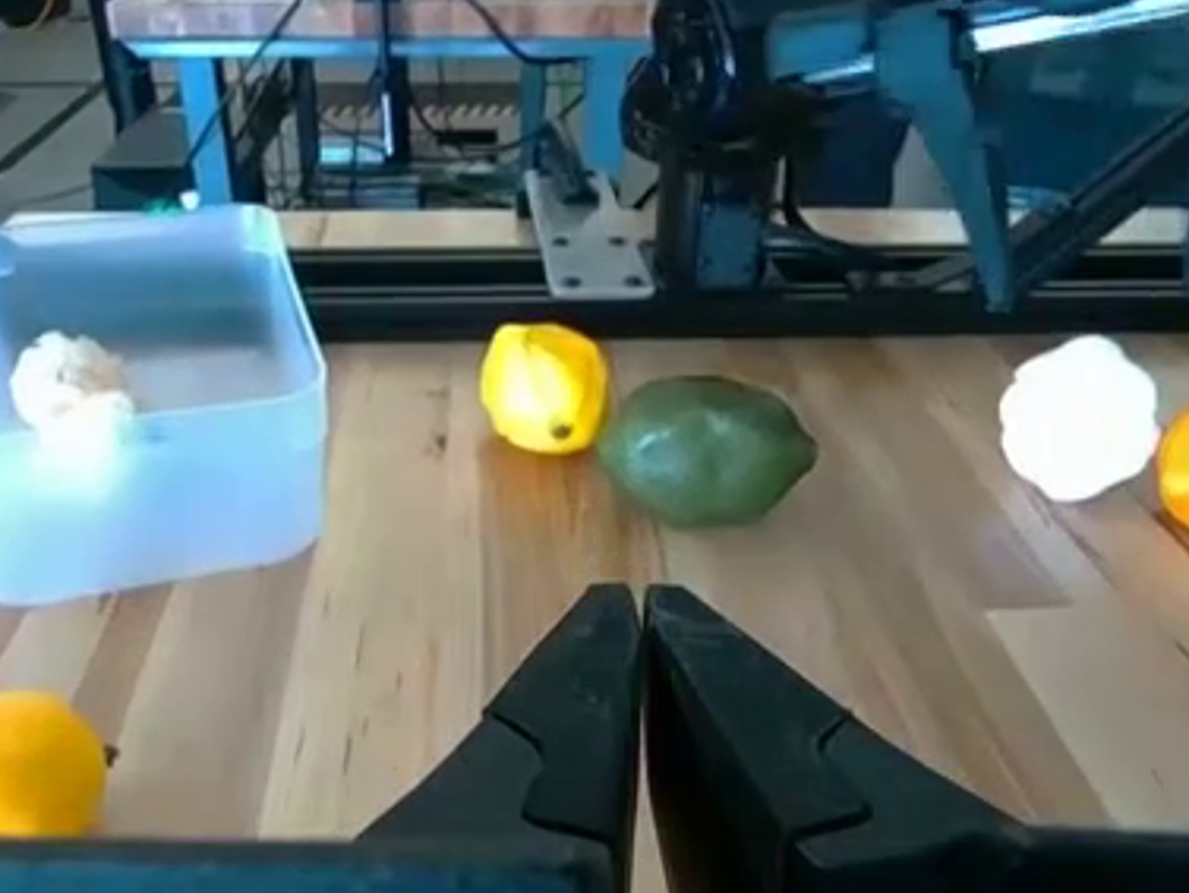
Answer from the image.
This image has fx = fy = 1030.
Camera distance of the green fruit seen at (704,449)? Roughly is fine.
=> Approximately 14 in
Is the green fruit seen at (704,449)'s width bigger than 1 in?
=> Yes
